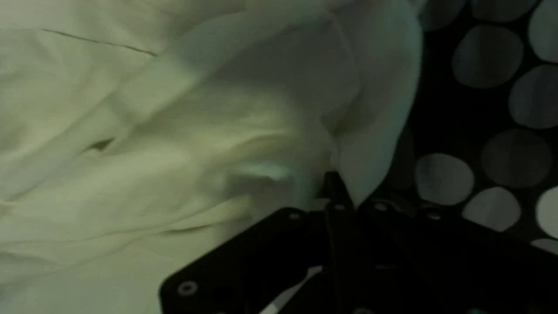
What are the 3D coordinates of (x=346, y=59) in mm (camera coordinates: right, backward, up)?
(35, -173, 53)

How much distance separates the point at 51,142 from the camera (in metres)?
0.224

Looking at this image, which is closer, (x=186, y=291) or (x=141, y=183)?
(x=186, y=291)

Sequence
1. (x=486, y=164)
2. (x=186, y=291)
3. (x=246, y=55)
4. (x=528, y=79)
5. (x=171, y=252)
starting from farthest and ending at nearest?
1. (x=171, y=252)
2. (x=486, y=164)
3. (x=528, y=79)
4. (x=246, y=55)
5. (x=186, y=291)

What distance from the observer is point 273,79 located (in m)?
0.183

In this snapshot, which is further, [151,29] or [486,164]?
[486,164]

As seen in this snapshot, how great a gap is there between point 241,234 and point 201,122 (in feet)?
0.373

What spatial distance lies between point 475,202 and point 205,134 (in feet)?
0.654

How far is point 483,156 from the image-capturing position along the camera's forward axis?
0.223 m

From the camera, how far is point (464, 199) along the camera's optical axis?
0.235 meters

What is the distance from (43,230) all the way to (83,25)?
0.498 feet

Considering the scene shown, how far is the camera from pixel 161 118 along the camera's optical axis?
0.675ft

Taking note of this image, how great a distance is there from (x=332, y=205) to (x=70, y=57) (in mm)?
211

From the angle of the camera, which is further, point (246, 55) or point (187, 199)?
point (187, 199)

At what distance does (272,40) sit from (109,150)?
0.136 metres

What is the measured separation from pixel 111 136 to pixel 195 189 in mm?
68

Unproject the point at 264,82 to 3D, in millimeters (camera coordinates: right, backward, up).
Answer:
(-10, -184, 44)

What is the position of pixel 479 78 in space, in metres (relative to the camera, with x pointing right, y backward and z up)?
(0.128, -0.207, 0.052)

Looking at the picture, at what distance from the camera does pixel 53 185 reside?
22.6 cm

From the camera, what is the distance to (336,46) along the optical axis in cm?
17.3

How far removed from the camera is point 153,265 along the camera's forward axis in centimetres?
26.6

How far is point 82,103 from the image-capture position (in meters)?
0.232

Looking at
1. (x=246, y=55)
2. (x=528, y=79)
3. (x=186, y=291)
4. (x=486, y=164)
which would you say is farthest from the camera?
(x=486, y=164)
